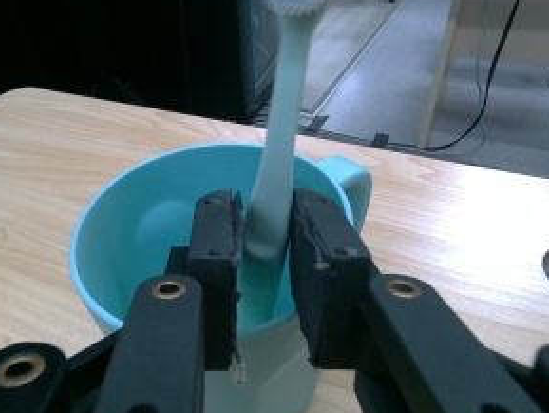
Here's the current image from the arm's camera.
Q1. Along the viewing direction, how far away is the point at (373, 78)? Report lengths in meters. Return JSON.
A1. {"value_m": 1.929}

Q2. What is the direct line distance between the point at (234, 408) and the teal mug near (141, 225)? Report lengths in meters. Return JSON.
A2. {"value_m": 0.079}

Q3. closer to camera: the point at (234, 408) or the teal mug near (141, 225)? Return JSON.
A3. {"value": "point at (234, 408)"}

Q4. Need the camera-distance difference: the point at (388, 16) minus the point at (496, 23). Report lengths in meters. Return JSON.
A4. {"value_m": 1.433}

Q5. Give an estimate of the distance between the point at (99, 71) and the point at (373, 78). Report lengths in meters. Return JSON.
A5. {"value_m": 1.219}

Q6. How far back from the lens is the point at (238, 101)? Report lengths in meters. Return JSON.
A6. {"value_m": 1.456}

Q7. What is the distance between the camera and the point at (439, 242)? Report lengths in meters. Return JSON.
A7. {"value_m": 0.255}

